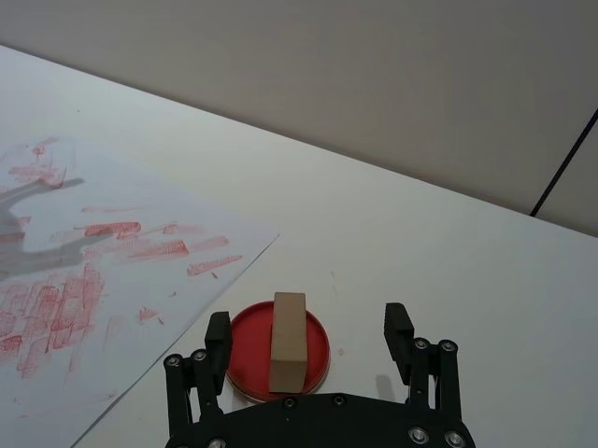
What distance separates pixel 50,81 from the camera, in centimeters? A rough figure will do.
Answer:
49 centimeters.
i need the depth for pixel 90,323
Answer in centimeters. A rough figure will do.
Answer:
23 centimeters.
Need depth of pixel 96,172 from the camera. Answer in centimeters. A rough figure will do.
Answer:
35 centimeters.
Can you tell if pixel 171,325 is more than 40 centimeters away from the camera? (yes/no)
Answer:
No.
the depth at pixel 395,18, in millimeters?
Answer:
339 millimeters.
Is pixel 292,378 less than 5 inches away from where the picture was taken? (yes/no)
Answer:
No.
